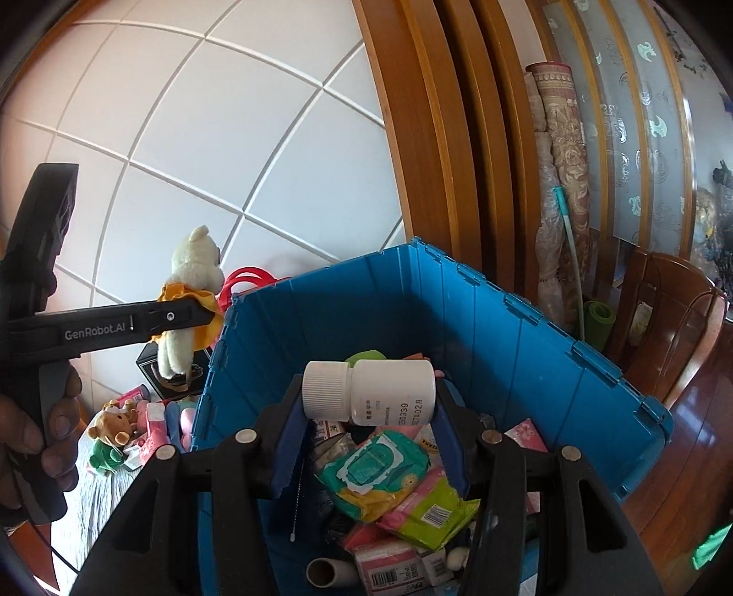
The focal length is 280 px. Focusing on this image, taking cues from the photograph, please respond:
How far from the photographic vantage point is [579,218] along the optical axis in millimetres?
816

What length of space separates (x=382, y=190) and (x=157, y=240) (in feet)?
2.273

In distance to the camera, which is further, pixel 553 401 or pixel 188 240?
pixel 553 401

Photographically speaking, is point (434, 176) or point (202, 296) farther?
point (434, 176)

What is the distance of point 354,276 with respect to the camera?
0.591 metres

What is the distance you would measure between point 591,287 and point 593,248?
0.653 feet

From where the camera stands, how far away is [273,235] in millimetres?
756

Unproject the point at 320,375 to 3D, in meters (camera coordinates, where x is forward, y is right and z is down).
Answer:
(0.108, -0.018, 0.025)

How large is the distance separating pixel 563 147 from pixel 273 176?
100.6 cm

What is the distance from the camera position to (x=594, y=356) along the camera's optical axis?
20.2cm

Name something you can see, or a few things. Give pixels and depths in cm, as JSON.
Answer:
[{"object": "white plastic pill bottle", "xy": [371, 390], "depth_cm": 10.3}, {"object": "blue plastic crate", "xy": [527, 348], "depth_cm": 29.8}]

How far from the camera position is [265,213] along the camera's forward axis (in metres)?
0.722

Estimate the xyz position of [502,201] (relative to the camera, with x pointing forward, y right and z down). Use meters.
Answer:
(0.743, 0.416, -0.330)

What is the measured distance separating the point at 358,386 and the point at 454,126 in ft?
2.465

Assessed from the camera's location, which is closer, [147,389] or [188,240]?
[188,240]

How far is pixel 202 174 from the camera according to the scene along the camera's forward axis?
61.4 cm

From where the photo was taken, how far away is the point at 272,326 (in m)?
0.585

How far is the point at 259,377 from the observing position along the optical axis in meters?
0.455
